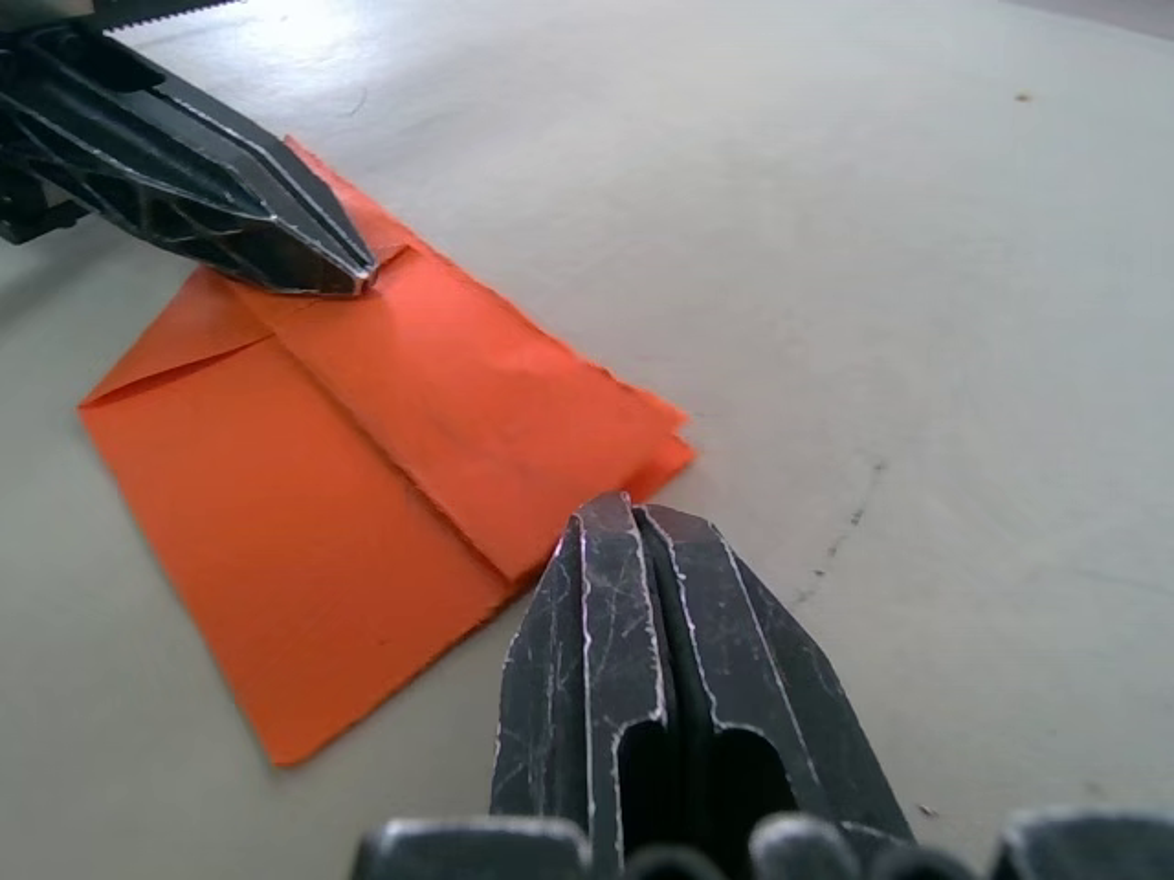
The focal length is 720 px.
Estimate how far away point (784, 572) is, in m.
0.10
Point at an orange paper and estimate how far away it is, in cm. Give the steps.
Position in the image: (353, 475)
Edge pixels: (169, 573), (512, 306)
Size in the image = √((512 − 169)² + (573 − 306)²) = 435 px
Physical size ≈ 7.5 cm
Distance = focal length × physical size ÷ size in the image = 720 × 7.5 ÷ 435 = 12.4 cm
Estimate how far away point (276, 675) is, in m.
0.10
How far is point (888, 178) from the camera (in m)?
0.17
